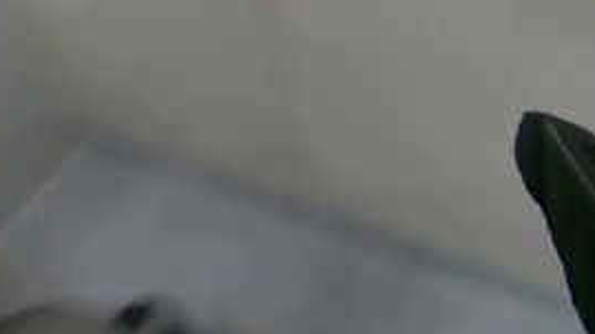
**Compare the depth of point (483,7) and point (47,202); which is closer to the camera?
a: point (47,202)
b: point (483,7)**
b

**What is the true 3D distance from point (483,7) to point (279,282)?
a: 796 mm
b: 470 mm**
b

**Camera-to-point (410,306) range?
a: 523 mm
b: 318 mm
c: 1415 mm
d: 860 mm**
d

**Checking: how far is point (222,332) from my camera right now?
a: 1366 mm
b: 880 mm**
b

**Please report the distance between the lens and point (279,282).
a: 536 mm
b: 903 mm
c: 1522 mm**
b

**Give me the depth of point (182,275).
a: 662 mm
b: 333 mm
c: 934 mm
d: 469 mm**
c

